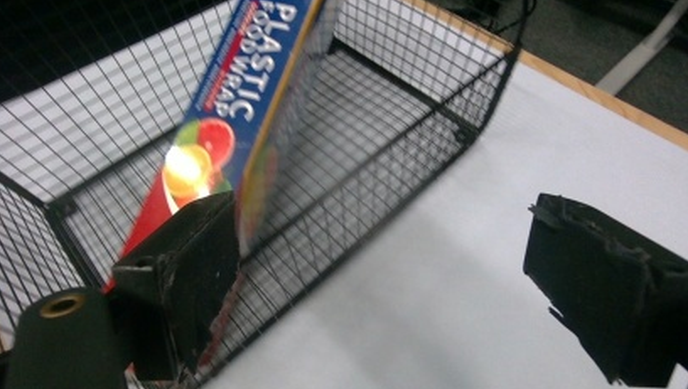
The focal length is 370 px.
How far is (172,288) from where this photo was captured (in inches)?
2.46

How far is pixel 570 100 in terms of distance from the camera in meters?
0.366

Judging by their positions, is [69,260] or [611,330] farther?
[69,260]

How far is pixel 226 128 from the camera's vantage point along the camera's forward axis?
8.39 inches

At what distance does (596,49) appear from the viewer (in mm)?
1351

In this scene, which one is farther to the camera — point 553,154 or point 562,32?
point 562,32

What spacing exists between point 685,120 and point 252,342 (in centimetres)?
148.8

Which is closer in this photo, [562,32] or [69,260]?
[69,260]

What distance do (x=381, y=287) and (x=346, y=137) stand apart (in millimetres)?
142

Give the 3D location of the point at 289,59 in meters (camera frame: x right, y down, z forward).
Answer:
(-0.033, -0.082, 0.223)

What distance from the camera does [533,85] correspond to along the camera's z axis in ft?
1.238

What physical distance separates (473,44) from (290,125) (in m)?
0.262

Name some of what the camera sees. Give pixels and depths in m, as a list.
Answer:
- box [233, 88]: 0.220 m

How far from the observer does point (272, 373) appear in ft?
0.767

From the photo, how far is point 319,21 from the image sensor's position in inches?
9.76

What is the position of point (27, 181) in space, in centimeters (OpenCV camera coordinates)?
(-27.3, -1.2, 31.5)

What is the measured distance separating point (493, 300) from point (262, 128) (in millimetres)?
196

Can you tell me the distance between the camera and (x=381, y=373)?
0.766ft
